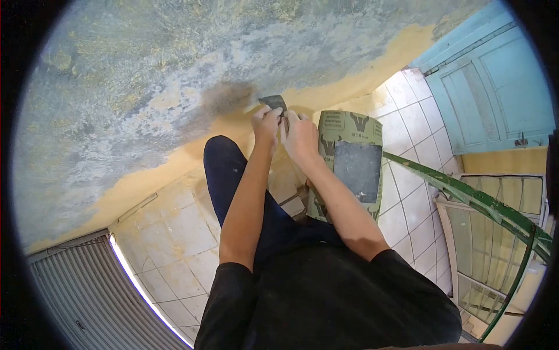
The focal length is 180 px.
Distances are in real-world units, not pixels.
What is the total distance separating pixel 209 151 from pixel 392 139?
1160 mm

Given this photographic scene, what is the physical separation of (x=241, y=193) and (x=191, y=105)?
236 millimetres

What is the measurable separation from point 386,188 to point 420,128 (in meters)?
0.613

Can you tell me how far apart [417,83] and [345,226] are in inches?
62.43

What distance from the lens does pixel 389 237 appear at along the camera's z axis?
1.122m

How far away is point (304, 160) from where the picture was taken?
381mm

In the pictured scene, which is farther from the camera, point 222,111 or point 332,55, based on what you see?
point 222,111

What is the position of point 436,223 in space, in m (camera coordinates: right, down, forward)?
(1.329, 0.426, 1.131)

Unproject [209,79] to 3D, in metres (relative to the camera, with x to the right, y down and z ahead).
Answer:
(-0.155, -0.191, 0.296)

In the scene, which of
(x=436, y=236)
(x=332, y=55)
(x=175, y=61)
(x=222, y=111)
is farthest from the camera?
(x=436, y=236)

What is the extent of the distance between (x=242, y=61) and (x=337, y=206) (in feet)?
1.182

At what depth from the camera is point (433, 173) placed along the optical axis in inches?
22.31

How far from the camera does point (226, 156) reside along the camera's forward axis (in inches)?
15.79

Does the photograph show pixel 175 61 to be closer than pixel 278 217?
Yes

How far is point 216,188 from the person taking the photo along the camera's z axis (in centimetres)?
40.8

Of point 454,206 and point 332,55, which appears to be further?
point 454,206

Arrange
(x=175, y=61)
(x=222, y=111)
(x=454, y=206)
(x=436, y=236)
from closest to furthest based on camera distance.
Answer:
(x=175, y=61), (x=222, y=111), (x=454, y=206), (x=436, y=236)

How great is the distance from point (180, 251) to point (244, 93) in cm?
108.0

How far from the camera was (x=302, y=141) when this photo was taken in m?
0.379

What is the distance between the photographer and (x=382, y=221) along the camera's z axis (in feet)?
3.652

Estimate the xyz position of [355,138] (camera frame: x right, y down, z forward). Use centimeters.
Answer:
(15.9, -8.4, 38.6)

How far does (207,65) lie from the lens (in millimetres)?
251

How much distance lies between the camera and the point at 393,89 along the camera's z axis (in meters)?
1.092
